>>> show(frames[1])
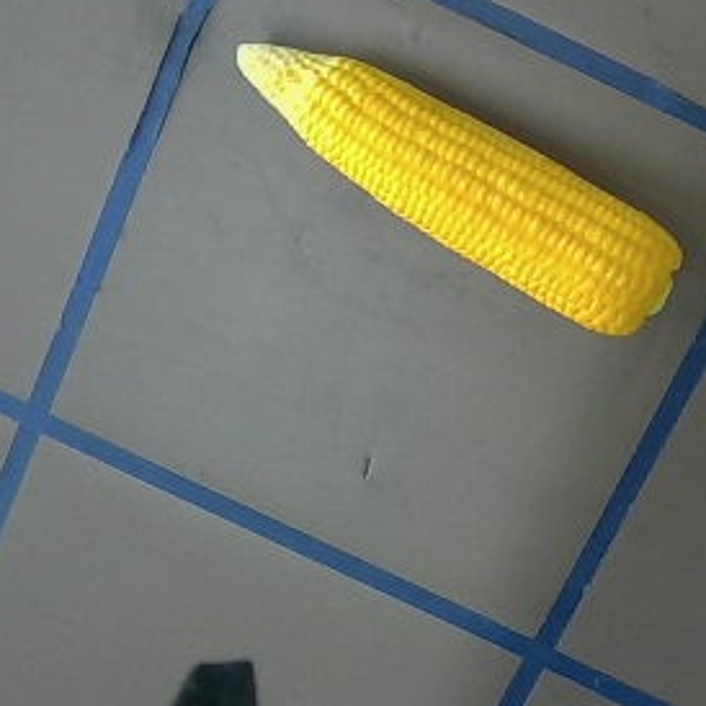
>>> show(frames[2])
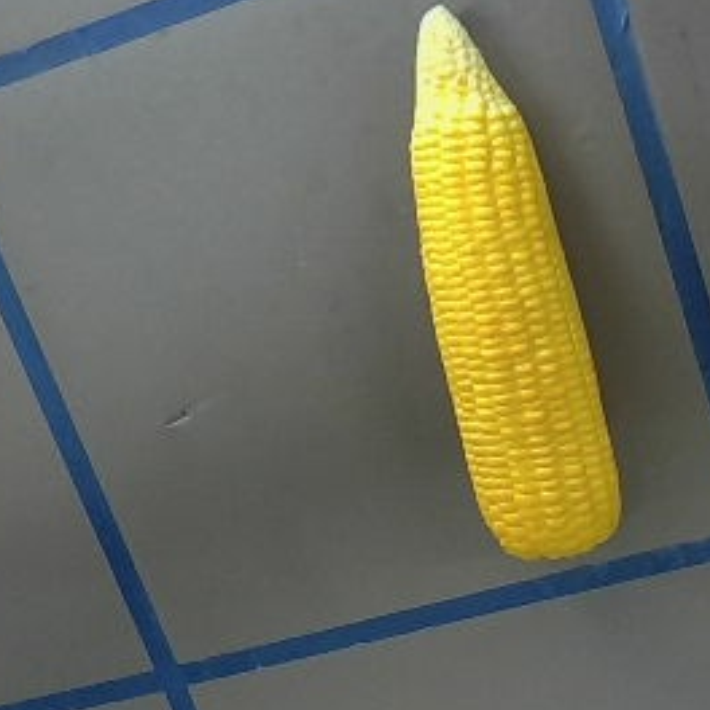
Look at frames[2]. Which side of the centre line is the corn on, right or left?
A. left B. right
B.
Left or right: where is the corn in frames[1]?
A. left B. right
B.
